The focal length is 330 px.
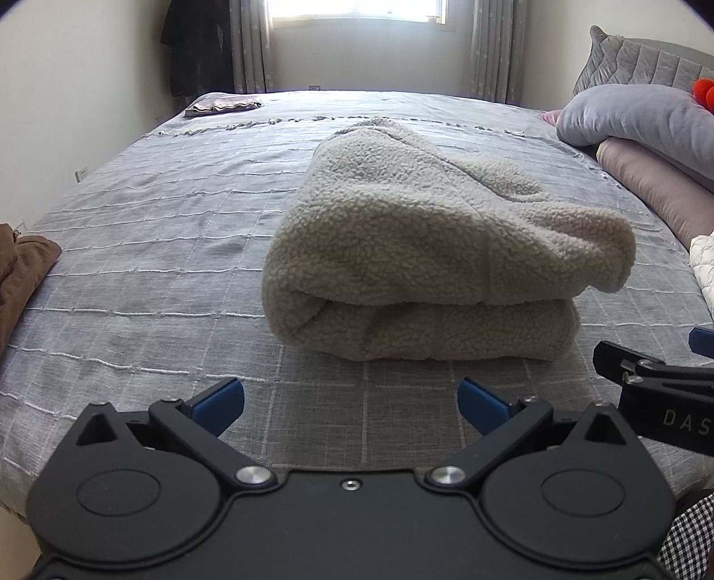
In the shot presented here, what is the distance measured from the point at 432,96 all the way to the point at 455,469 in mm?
1682

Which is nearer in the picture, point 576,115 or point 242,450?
point 242,450

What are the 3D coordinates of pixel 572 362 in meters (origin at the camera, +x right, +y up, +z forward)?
(0.216, -0.059, 0.265)

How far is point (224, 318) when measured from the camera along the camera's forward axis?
1.016ft

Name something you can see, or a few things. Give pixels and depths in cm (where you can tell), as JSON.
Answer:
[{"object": "small folded cloth", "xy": [223, 105], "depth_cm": 109.7}, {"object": "brown garment", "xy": [22, 277]}, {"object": "grey checked bedspread", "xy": [156, 250], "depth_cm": 39.1}, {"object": "cream fleece garment", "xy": [429, 250], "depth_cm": 20.3}]

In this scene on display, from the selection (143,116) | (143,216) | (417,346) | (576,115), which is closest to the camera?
(417,346)

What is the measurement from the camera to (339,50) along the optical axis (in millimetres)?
1958

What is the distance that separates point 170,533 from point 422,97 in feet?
5.286

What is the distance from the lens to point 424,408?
24.3 cm

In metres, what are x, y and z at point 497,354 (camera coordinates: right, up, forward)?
(0.119, -0.042, 0.246)

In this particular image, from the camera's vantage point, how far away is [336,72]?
2.076 m

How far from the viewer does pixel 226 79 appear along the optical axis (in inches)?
74.54

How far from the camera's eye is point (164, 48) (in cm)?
152.0

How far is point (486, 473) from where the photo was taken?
0.061 metres

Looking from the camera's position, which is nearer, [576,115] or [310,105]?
[576,115]

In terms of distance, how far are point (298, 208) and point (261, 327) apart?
126 mm

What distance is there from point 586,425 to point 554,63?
2593mm

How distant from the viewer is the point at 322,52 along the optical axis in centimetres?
196.3
